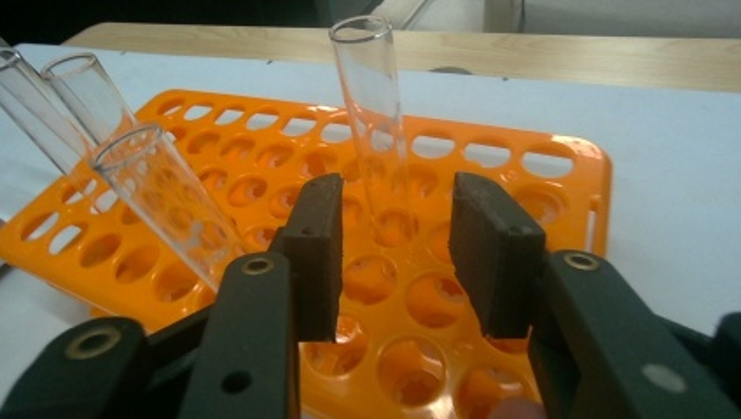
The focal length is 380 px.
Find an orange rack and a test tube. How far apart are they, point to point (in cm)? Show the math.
Orange rack: pixel (409, 365), depth ≈ 10.7 cm
Test tube: pixel (76, 74), depth ≈ 11.0 cm
Difference in the image plane ≈ 12.8 cm
Depth difference = 11.0 − 10.7 = 0.3 cm
Total distance = √(difference in the image plane² + depth difference²) = √(12.8² + 0.3²) = 12.8 cm
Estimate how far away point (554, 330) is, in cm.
7.2
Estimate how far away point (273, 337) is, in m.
0.055
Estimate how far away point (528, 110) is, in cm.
23.8
